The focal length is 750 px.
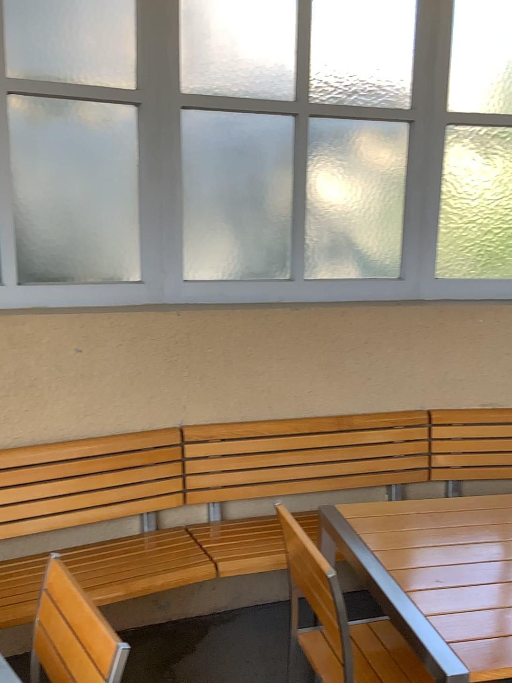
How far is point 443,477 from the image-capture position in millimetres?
3203

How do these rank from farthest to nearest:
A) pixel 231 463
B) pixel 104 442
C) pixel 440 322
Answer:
pixel 440 322 > pixel 231 463 > pixel 104 442

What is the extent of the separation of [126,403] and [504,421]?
1.62 meters

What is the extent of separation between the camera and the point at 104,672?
4.64 ft

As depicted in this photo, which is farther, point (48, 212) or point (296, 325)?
point (296, 325)

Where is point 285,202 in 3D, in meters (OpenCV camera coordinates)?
(0.12, -0.57, 3.10)

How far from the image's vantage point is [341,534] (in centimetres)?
214

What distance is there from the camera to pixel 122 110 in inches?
112

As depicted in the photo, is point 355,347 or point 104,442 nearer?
point 104,442

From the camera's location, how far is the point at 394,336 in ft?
10.3

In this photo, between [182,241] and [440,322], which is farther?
[440,322]

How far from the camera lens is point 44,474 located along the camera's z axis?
266 centimetres

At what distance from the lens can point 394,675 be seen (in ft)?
6.37

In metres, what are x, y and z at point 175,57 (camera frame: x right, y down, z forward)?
(-0.30, -1.05, 2.84)

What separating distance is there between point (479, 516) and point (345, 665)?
65 cm

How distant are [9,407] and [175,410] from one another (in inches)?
24.2

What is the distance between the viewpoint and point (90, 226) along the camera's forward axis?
2860 mm

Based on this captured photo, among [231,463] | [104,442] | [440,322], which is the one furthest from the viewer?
[440,322]

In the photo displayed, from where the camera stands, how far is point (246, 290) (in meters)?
3.01

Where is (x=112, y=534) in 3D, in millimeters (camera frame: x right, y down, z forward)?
(-542, 727, 2827)

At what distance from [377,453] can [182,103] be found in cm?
159

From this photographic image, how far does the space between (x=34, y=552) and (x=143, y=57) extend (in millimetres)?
1837

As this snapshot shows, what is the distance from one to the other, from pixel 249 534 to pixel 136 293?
1012 mm
